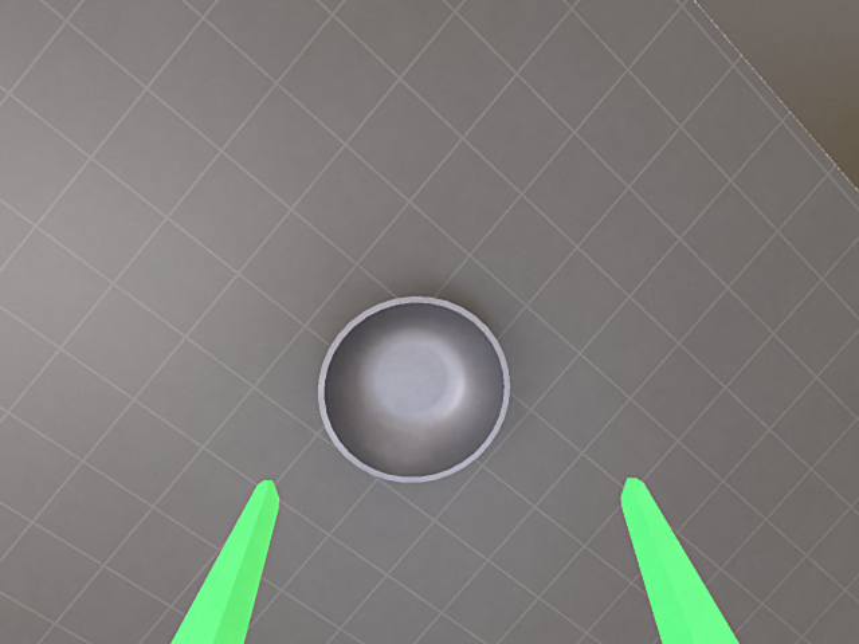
how far is the hand from the spot at pixel (440, 388) at the finger tips
Give it in centimeters. Answer in JSON.
Answer:
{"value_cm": 18.6}
You're trying to reach the bowl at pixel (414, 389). Move left or right? Answer in JSON.
Answer:
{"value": "left"}
Which one's nearer to the gripper jaws — the spot at pixel (810, 568) or the spot at pixel (516, 171)? Answer in JSON.
Answer:
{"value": "spot at pixel (516, 171)"}
Question for the scene: gripper goes 10 cm ahead in its facing direction — is the bowl still beyond it? Answer in JSON.
Answer:
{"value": true}
